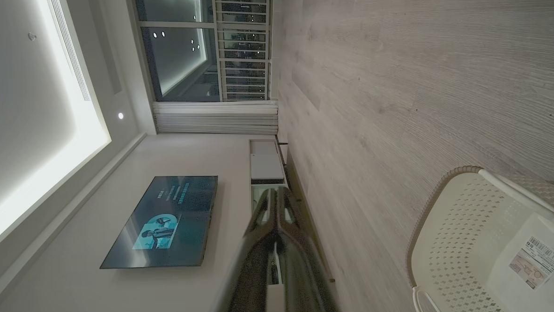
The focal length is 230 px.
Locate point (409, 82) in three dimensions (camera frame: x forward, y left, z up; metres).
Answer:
(0.731, -0.417, 0.231)

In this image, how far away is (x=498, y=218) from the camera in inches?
17.37

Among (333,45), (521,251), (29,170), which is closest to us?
(521,251)

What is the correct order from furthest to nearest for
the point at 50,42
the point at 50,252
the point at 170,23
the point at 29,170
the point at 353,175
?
the point at 170,23
the point at 50,42
the point at 29,170
the point at 50,252
the point at 353,175

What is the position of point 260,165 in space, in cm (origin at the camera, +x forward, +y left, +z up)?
(246.4, 17.2, -10.5)

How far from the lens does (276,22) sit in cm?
377.4

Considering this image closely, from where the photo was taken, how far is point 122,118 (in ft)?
12.880

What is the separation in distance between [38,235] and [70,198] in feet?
1.856

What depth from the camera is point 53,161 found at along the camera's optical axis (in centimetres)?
272.9

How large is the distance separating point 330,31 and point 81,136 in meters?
3.589

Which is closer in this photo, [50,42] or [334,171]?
[334,171]

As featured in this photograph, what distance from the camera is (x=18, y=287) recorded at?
165.2cm

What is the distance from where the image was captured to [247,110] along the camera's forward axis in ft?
13.837

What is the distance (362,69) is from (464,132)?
0.608 metres

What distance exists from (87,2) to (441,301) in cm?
504.9

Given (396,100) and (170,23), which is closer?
(396,100)

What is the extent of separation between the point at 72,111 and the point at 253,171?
109.58 inches

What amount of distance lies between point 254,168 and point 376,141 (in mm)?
1616

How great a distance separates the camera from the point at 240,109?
13.862ft

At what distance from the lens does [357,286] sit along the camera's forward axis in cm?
115.4

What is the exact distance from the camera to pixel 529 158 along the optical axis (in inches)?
16.05

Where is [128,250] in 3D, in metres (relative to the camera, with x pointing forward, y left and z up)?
(1.865, 1.209, -0.771)
